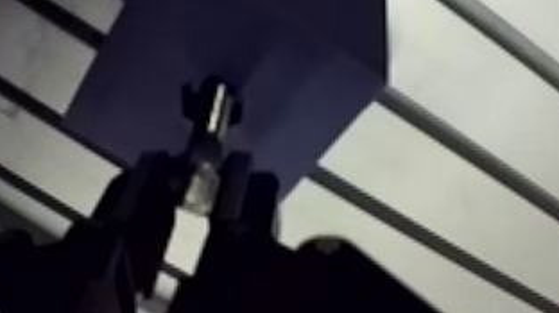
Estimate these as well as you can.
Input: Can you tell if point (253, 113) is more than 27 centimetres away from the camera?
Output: no
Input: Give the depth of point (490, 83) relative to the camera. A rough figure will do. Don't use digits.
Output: twenty-seven centimetres
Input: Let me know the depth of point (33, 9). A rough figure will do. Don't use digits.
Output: twenty-seven centimetres
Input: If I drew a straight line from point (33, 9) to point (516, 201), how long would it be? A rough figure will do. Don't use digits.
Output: twenty-three centimetres
